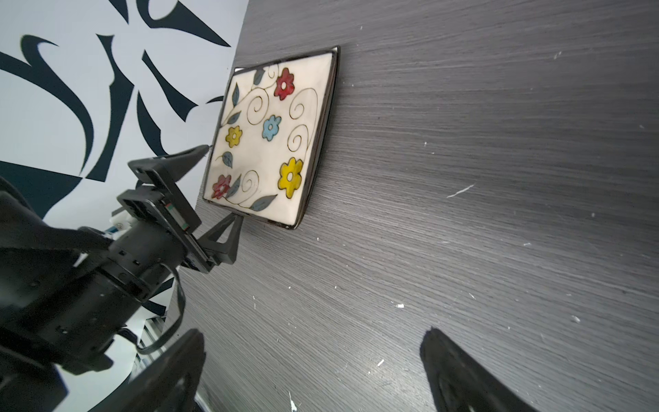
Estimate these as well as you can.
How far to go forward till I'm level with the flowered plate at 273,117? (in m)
0.290m
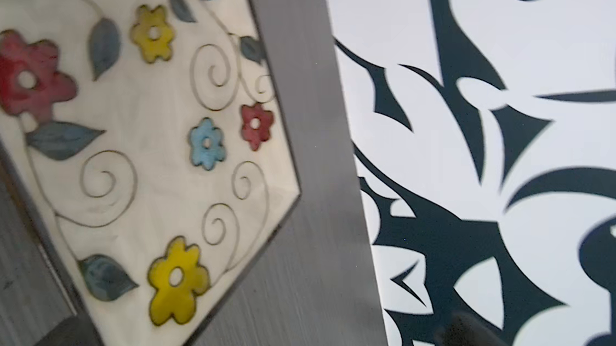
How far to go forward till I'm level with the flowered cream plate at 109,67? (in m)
0.138m
